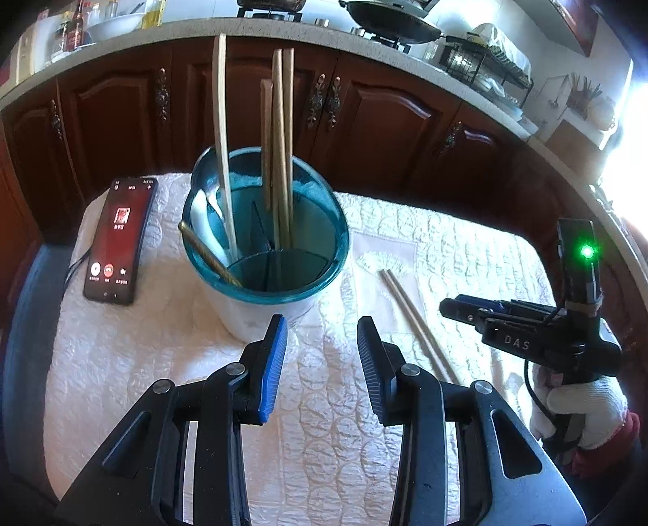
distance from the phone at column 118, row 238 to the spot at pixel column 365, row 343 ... 28.8 centimeters
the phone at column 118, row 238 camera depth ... 22.0 centimeters
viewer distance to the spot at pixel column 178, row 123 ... 49.5 centimeters
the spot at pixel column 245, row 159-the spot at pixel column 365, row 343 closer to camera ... The spot at pixel column 365, row 343
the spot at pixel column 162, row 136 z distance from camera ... 50.7 centimeters
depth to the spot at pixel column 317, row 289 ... 15.6 centimeters
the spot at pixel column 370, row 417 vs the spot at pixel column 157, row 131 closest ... The spot at pixel column 370, row 417
